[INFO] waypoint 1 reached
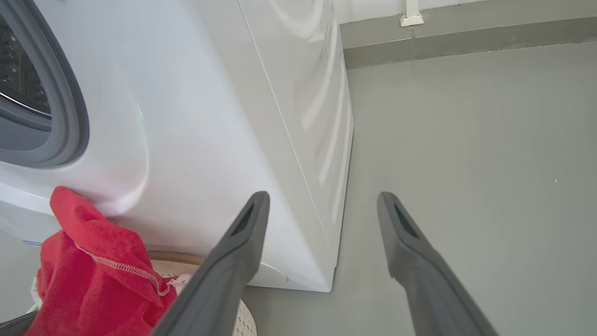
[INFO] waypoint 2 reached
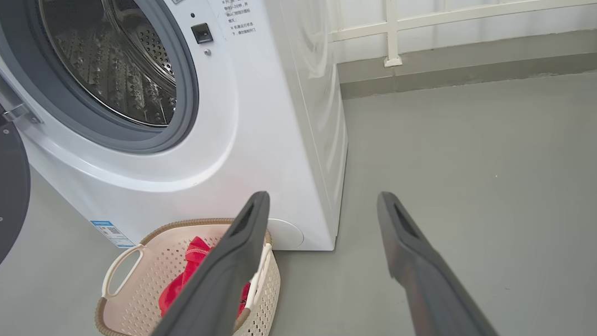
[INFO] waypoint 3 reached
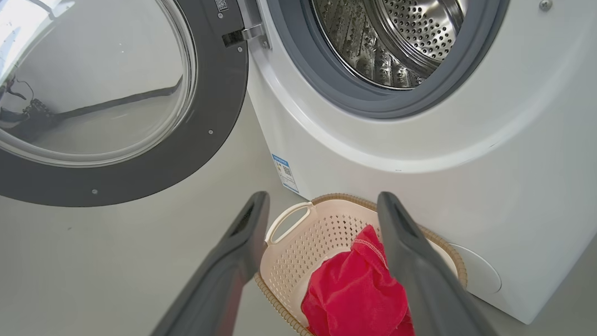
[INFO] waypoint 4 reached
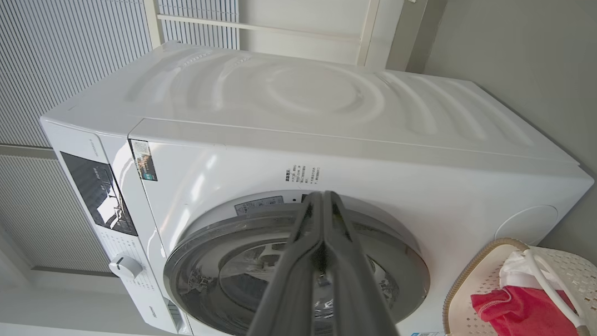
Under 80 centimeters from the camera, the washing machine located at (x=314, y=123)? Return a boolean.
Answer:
true
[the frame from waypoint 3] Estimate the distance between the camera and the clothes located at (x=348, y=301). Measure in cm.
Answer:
Roughly 37.5 centimeters from the viewpoint.
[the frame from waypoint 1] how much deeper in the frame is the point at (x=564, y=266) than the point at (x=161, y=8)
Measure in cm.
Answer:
I'd say 21.4 centimeters.
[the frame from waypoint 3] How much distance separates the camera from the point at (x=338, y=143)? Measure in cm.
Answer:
49.2 centimeters or so.
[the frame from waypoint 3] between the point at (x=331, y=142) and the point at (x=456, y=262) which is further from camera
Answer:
It's the point at (x=331, y=142).
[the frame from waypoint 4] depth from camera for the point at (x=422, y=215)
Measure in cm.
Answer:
The camera is 43.3 centimeters from the point at (x=422, y=215).
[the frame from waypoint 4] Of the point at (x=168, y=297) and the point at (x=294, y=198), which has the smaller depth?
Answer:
Looks like the point at (x=294, y=198).
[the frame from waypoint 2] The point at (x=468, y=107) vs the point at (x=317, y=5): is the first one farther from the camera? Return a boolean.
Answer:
true
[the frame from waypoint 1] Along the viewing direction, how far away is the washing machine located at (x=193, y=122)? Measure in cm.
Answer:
About 20.4 centimeters from the camera.
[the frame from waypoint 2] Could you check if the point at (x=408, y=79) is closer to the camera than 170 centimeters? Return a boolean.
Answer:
true
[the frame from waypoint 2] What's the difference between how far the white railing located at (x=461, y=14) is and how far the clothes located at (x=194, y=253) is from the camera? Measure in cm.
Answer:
About 50.0 centimeters further away.
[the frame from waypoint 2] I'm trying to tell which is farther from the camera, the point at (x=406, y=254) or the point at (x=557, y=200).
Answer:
The point at (x=557, y=200) sits farther back.
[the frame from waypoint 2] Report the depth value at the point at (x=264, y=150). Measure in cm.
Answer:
Maybe 43.5 centimeters.
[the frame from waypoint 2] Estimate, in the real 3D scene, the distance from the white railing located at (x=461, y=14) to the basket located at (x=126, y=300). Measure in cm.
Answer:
Close to 138.1 centimeters.
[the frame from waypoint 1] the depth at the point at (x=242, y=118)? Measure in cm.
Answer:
Somewhere near 19.4 centimeters.
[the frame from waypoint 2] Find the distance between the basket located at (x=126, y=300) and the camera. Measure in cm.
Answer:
53.4 centimeters from the camera.
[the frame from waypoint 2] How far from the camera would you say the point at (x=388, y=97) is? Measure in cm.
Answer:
The point at (x=388, y=97) sits about 108.2 centimeters away.
